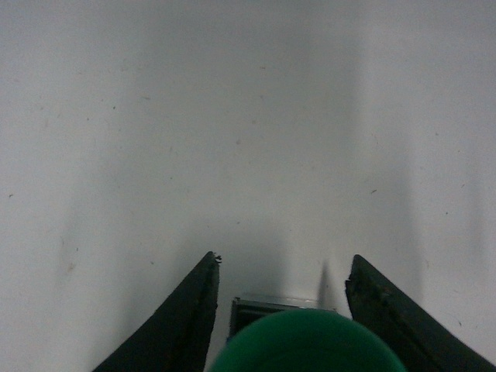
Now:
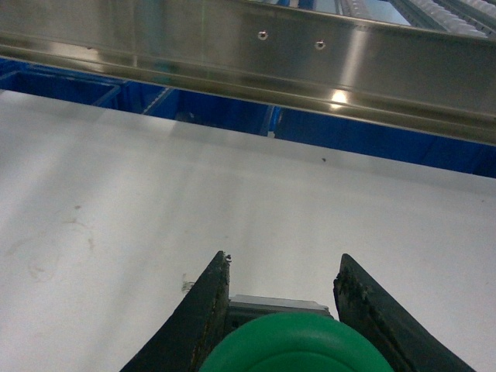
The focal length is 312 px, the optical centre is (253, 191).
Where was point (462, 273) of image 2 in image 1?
[329, 171]
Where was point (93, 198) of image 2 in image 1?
out of view
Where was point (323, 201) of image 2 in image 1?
[54, 17]
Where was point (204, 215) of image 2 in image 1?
out of view
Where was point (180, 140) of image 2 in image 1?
out of view
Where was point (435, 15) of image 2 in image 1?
out of view
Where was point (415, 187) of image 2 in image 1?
out of view
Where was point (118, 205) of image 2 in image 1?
out of view
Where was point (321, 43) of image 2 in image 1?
out of view
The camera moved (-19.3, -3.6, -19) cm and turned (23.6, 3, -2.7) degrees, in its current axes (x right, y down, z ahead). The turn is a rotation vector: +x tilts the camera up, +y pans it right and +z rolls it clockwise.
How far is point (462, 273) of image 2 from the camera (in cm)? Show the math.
In image 1: (329, 171)
Lens distortion: small
With the camera's turn undone = (329, 171) rotated by (-23.6, -3, 2.7) degrees = (314, 307)
Shift in x = 314 - 462 = -148 px
Pixels from centre = 314 - 253 = 61 px
Depth = (focal length * move right - pixels from centre * move ahead) / shift = (312 * (-19.3) - 61 * (-19)) / (-148) = (-6021.6 - (-1159)) / (-148) = -4862.6 / (-148) = 32.9 cm
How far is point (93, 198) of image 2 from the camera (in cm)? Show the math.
In image 1: out of view, so can't triangulate
Depth ~ 34.7 cm
